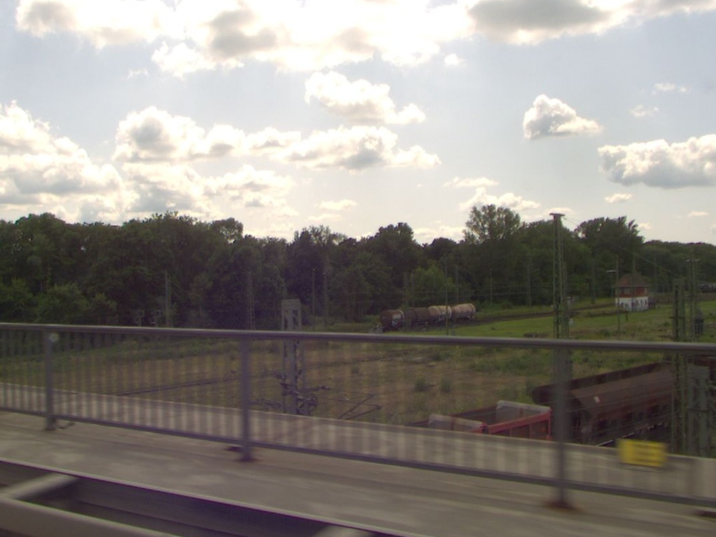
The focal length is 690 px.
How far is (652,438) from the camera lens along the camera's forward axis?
44.3 m

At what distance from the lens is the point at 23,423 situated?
6.69 meters

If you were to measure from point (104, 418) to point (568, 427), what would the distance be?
32.5 metres

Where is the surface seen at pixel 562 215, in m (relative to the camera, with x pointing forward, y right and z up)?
(57.23, 15.77, 3.95)

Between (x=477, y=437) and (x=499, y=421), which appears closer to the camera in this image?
(x=477, y=437)

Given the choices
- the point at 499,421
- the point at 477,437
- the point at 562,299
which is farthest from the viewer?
the point at 562,299

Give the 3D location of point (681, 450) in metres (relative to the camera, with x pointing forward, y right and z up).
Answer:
(35.40, 15.32, -8.43)

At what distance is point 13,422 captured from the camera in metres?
6.77

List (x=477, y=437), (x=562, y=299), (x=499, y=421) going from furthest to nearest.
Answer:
(x=562, y=299) > (x=499, y=421) > (x=477, y=437)

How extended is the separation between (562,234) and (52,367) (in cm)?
5384

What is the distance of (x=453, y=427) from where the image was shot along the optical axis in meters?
32.1

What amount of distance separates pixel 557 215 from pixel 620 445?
765 inches

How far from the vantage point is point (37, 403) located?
25.3 ft

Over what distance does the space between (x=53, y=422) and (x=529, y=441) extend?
29506 mm

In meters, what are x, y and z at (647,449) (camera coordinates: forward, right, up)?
(41.99, 16.36, -10.04)

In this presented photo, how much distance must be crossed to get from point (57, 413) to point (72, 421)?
0.22 m

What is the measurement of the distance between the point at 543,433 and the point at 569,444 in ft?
10.6

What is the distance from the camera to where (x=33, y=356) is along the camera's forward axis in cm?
667

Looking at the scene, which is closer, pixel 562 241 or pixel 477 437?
pixel 477 437

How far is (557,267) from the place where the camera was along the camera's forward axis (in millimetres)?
56981

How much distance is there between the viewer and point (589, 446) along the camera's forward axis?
122ft

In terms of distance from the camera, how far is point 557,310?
56.4 meters
